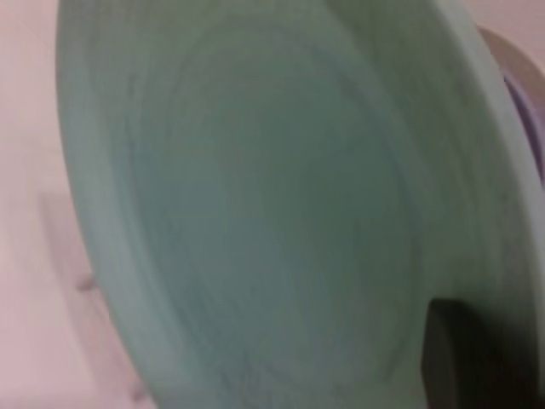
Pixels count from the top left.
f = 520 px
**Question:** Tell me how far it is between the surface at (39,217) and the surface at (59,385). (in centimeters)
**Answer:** It's about 11.2 centimeters.

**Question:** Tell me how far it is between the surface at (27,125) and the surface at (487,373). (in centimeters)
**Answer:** It's about 36.1 centimeters.

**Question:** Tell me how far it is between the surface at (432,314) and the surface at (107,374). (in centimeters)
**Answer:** It's about 28.4 centimeters.

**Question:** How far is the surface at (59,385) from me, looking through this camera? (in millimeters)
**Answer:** Approximately 333 millimeters.

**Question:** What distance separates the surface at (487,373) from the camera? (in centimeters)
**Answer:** Somewhere near 9.2 centimeters.

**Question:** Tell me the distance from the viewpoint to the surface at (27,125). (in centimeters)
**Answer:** Its depth is about 37.2 centimeters.

